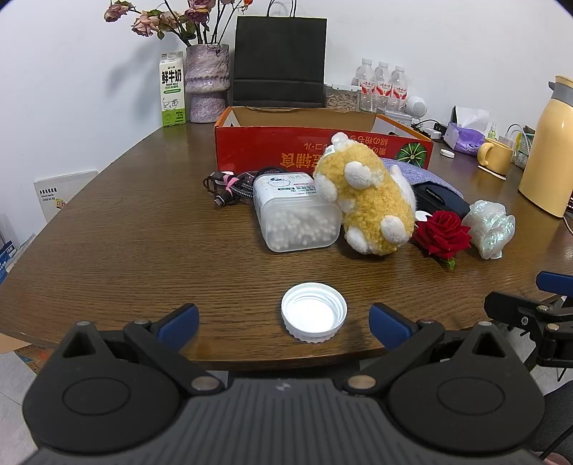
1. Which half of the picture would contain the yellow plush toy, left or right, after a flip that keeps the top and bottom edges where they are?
left
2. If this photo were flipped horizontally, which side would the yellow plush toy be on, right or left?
left
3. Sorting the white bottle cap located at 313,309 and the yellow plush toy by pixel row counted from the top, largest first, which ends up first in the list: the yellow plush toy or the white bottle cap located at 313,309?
the white bottle cap
